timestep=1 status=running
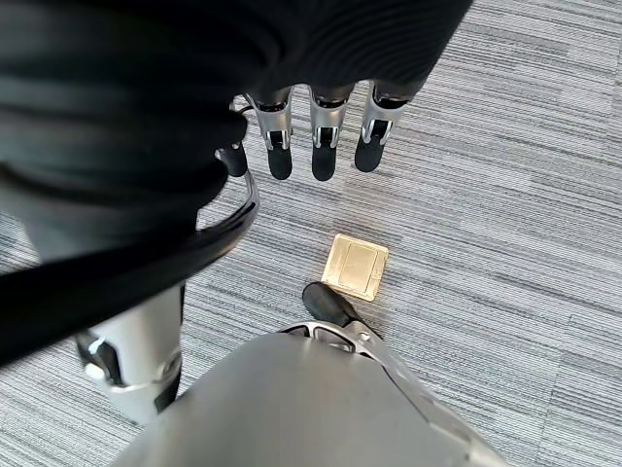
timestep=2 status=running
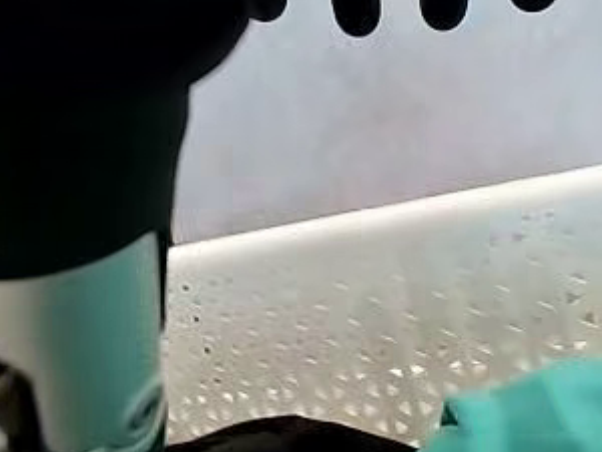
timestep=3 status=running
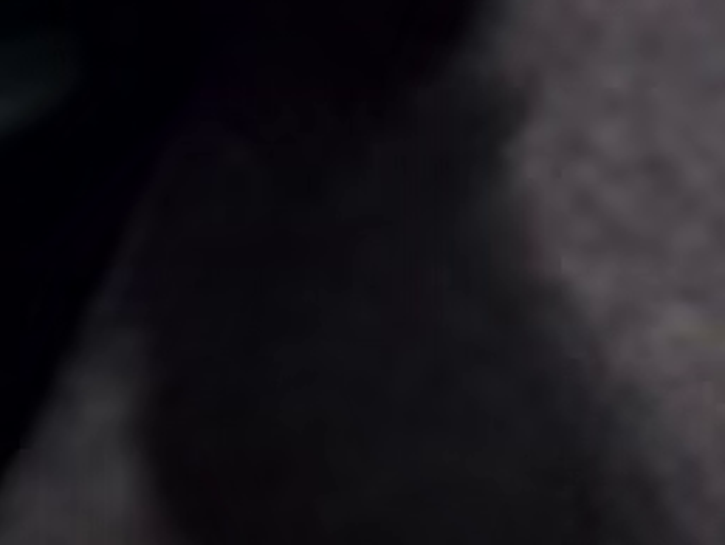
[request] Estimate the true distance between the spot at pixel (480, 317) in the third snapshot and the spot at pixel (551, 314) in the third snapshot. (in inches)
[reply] 0.3 inches
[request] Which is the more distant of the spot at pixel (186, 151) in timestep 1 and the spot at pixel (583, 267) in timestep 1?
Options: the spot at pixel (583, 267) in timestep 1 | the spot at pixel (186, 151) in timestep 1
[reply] the spot at pixel (583, 267) in timestep 1
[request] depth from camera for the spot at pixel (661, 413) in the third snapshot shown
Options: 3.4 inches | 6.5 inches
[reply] 3.4 inches
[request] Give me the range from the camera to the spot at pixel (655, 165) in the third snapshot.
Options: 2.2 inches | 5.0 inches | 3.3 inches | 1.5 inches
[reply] 3.3 inches
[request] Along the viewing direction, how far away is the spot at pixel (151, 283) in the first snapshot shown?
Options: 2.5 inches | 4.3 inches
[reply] 2.5 inches
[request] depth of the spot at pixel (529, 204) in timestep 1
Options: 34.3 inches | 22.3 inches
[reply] 22.3 inches
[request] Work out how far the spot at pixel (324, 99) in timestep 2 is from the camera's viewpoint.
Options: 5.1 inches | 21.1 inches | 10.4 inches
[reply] 21.1 inches
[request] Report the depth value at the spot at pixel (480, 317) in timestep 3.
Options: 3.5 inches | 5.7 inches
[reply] 3.5 inches
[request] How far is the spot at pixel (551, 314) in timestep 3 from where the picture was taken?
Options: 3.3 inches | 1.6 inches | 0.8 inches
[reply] 3.3 inches
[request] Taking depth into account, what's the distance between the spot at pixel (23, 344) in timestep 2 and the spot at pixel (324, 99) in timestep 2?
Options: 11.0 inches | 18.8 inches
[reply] 18.8 inches
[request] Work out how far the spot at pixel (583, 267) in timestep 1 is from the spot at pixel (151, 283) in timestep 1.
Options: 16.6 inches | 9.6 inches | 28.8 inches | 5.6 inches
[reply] 28.8 inches
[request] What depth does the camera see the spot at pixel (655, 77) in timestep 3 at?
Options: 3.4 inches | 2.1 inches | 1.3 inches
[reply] 3.4 inches
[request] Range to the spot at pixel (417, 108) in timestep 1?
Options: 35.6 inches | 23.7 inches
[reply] 23.7 inches
